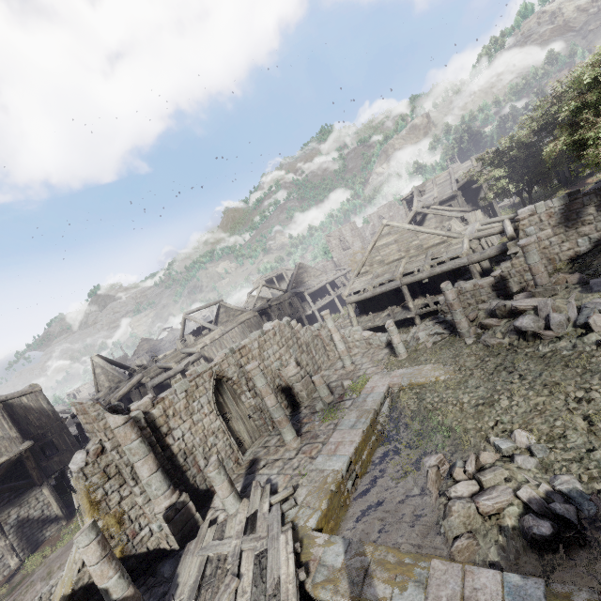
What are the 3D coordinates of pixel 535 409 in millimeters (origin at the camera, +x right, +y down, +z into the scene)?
(6843, 3183, 8742)

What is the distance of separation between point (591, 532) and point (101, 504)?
12580 millimetres

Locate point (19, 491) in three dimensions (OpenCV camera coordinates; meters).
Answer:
(-16.31, 11.08, 17.42)

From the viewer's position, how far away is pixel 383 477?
9.45 meters

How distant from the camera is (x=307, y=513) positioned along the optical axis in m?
8.64

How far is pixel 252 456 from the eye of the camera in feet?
45.2

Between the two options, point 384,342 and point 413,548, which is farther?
point 384,342

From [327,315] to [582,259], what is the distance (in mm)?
12109

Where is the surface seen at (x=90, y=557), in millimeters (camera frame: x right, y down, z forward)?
(-4908, 6006, 7027)

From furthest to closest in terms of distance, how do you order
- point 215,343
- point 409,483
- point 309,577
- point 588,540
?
point 215,343, point 409,483, point 309,577, point 588,540

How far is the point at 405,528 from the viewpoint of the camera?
299 inches

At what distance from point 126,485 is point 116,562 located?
3.07 metres

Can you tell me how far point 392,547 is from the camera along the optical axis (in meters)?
6.66

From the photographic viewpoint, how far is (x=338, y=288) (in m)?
45.4

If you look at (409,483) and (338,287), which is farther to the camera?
(338,287)

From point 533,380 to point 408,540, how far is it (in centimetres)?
631

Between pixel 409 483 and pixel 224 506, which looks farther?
pixel 224 506

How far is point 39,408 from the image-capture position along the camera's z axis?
19297mm

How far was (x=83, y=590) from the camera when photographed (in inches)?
337

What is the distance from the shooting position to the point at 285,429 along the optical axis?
12.7 metres

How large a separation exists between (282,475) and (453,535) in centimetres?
630

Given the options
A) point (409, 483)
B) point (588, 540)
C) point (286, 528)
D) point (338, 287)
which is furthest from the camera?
point (338, 287)

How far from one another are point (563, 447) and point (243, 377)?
1220cm
